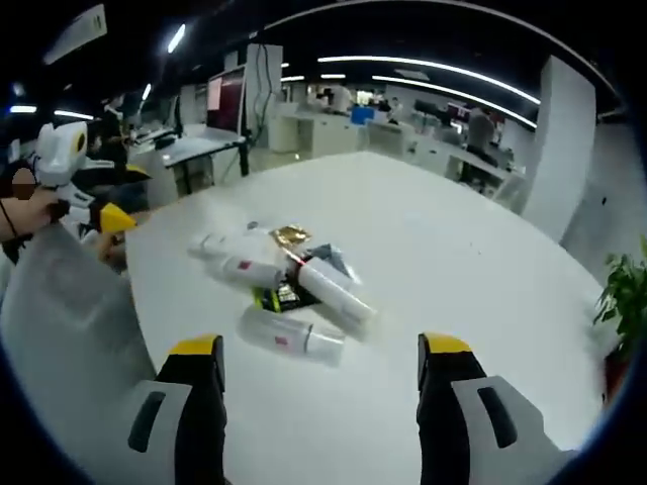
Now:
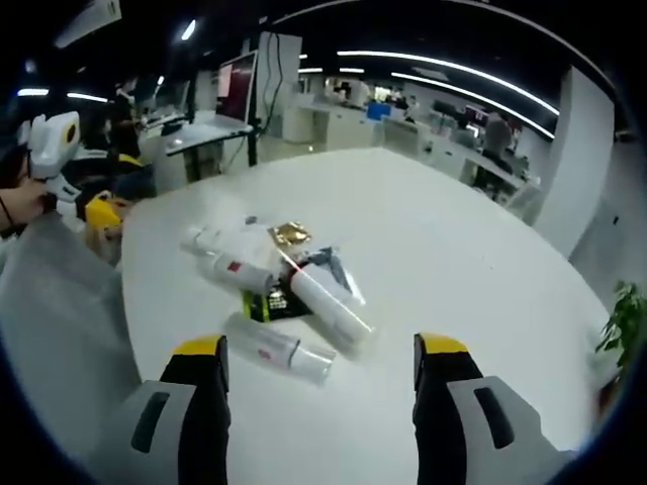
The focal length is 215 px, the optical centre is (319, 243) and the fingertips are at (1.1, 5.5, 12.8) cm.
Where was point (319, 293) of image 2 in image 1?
[325, 284]
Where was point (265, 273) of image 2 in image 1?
[274, 269]
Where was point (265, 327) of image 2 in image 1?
[279, 317]
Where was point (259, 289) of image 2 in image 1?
[269, 284]
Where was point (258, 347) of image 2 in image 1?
[274, 334]
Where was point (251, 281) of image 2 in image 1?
[261, 277]
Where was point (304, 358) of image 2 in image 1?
[318, 341]
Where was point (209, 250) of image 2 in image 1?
[217, 253]
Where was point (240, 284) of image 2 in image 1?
[250, 281]
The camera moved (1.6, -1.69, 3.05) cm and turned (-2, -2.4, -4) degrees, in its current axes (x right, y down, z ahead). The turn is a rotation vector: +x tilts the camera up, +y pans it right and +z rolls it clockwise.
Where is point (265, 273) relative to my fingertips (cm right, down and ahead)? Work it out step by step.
Match in image 1: (274, 269)
Lens distortion: small
Without the rotation = (274, 269) rotated by (2, 2.4, 4) degrees = (282, 258)
Parallax in x = 282 - 265 = 17 px
Pixels from centre = 282 - 319 = -37 px
Depth = (focal length · move right - pixels from centre · move ahead) / parallax = (215 · 1.6 - (-37) · 3.05) / 17 = (344 - (-112.85)) / 17 = 456.85 / 17 = 26.9 cm
Right of the camera ≈ -7.0 cm
Down from the camera ≈ 3.9 cm
Offset = (right, down, depth) - fingertips = (-7.0, 3.9, 26.9) - (1.1, 5.5, 12.8) = (-8.1, -1.6, 14.1) cm
Between the fingers? no
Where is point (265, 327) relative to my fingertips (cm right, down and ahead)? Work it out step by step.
Match in image 1: (279, 317)
Lens distortion: too large to triangulate
Depth ≈ 21.6 cm
Right of the camera ≈ -5.9 cm
Down from the camera ≈ 9.3 cm
Offset = (right, down, depth) - fingertips = (-5.9, 9.3, 21.6) - (1.1, 5.5, 12.8) = (-7.0, 3.8, 8.8) cm
Between the fingers? no
